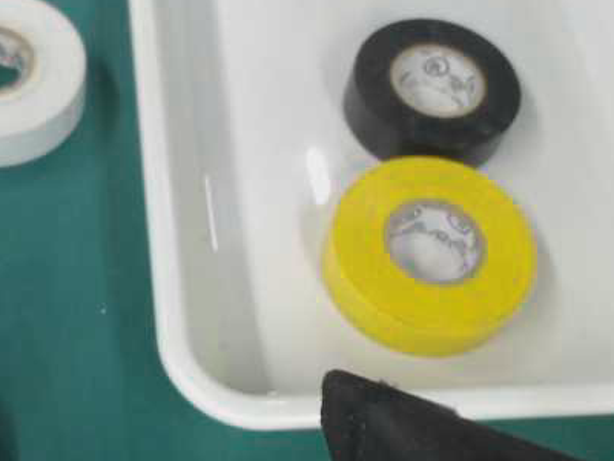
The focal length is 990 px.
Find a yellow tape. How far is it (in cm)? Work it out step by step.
Pixel: (419, 317)
Edge pixels: (334, 225), (527, 290)
Apparent size = √((527 − 334)² + (290 − 225)²) = 204 px
True size ≈ 7.2 cm
Depth = focal length × true size / apparent size = 990 × 7.2 / 204 = 34.9 cm
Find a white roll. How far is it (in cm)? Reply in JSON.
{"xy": [6, 125], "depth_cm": 37.4}
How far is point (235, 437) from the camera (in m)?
0.341
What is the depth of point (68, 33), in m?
0.396
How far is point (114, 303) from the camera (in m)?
0.362
